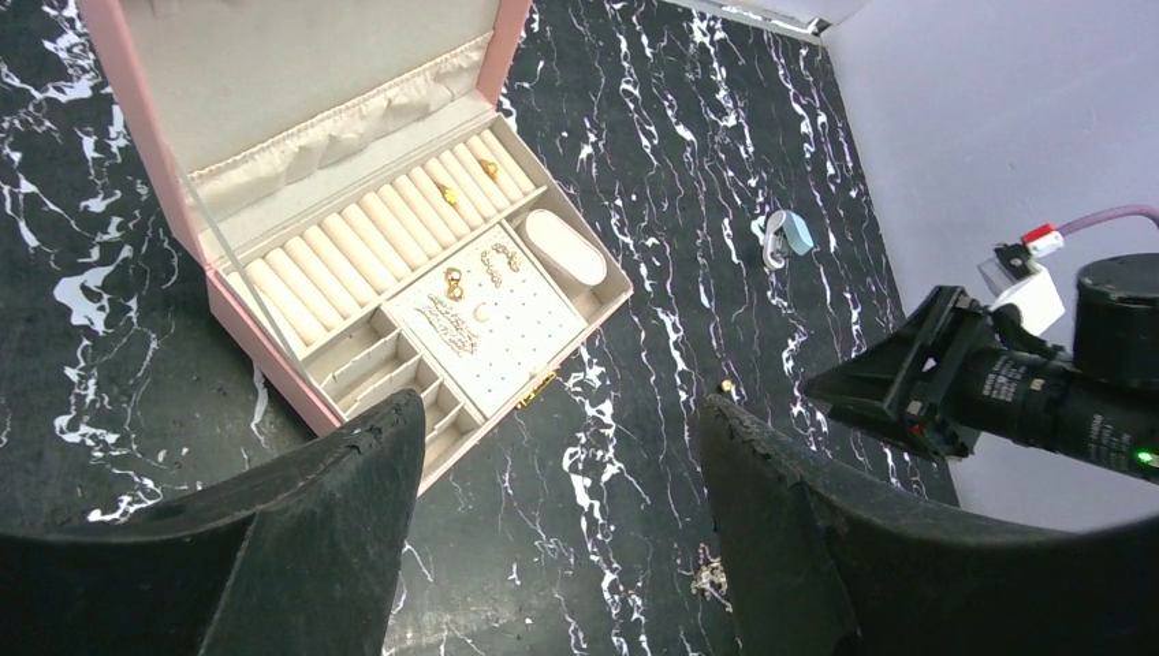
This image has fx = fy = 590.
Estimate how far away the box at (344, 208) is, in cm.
39.4
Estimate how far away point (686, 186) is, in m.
0.629
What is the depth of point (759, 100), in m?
0.731
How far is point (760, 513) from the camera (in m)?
0.101
